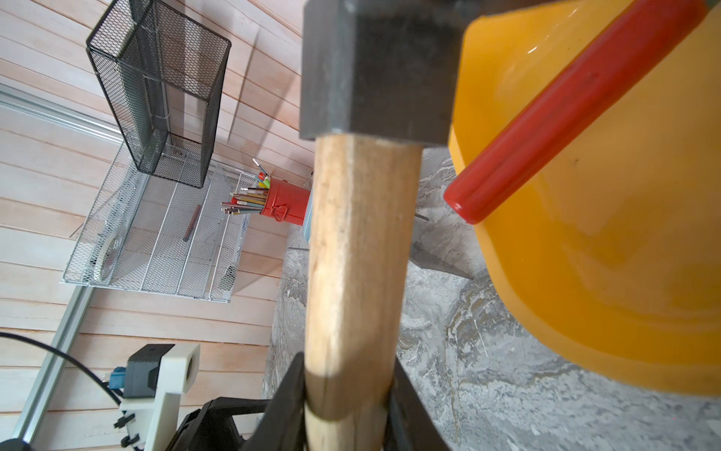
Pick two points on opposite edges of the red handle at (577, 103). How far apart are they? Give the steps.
Actual size ≈ 2.4 cm
Endpoints: (554, 79), (593, 120)
Size in pixels = √((593 - 554)² + (120 - 79)²) = 57 px
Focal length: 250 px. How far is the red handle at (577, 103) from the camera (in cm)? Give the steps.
Distance = focal length × actual size / size in pixels = 250 × 2.4 / 57 = 10.5 cm
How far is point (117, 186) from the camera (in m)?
0.606
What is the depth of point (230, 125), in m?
0.628
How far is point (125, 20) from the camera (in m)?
0.322
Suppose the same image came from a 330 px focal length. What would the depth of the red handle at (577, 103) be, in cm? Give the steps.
Distance = focal length × actual size / size in pixels = 330 × 2.4 / 57 = 13.9 cm
